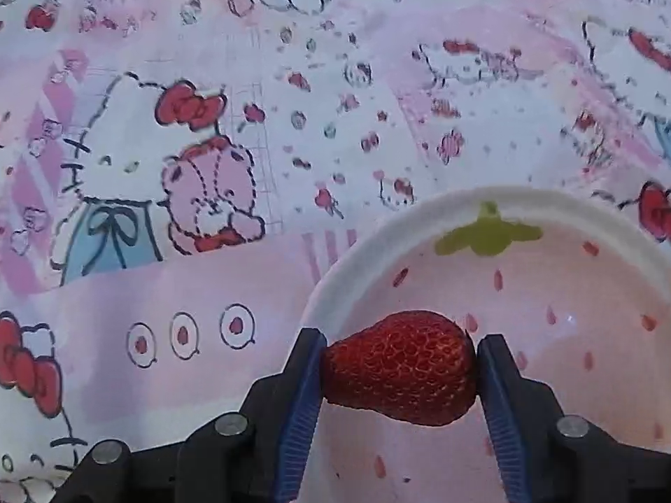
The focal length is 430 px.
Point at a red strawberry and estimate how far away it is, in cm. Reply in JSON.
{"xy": [406, 368], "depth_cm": 10.7}
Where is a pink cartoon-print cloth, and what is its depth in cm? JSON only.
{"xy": [213, 78], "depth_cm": 21.6}
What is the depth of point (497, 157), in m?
0.209
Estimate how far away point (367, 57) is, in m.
0.239
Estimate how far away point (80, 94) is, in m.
0.192
